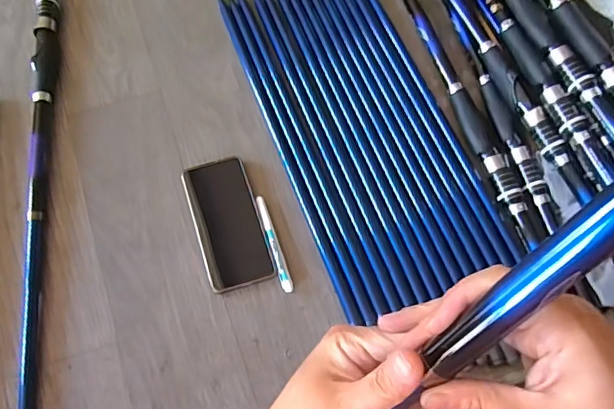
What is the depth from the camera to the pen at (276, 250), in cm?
59.4
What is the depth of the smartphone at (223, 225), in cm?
60.1
